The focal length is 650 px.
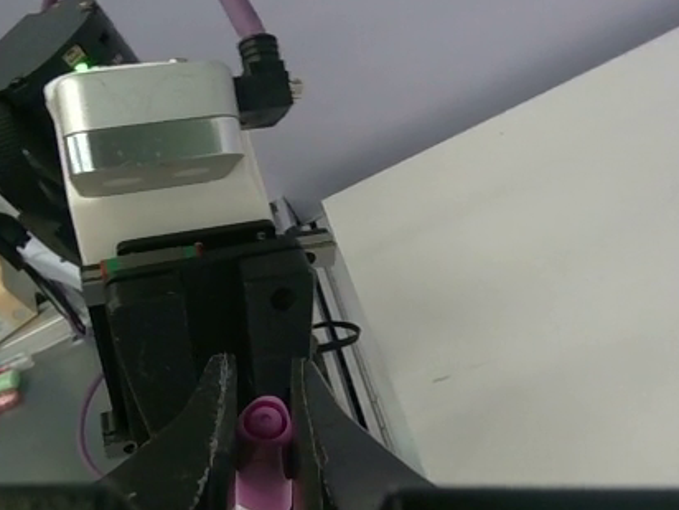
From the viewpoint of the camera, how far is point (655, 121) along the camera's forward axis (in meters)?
0.658

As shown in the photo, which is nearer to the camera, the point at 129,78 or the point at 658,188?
the point at 129,78

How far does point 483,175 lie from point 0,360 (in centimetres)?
63.3

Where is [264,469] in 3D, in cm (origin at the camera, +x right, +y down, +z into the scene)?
(-1.5, 4.4, 13.0)

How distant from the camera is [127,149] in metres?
0.144

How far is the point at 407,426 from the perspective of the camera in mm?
546

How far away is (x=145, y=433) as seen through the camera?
20.4 centimetres

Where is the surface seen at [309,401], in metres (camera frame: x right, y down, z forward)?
(-0.005, 0.026, 0.111)

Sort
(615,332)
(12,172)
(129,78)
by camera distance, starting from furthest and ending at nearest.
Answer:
1. (615,332)
2. (12,172)
3. (129,78)

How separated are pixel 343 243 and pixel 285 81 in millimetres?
541

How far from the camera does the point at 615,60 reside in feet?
2.400

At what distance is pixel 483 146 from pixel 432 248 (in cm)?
14.2

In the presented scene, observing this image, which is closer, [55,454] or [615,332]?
[615,332]

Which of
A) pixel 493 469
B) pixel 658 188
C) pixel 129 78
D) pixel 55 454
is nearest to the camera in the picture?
pixel 129 78

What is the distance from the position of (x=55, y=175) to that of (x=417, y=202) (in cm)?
50.7

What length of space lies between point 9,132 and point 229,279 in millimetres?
102

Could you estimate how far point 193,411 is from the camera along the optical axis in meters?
0.105

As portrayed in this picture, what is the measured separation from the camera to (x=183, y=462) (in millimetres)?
84

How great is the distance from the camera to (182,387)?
18.4 centimetres

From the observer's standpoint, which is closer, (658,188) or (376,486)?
(376,486)

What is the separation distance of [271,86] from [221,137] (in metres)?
0.021

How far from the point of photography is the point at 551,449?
49.5 cm

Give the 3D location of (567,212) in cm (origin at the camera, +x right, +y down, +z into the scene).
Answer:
(21.1, -3.9, 62.7)
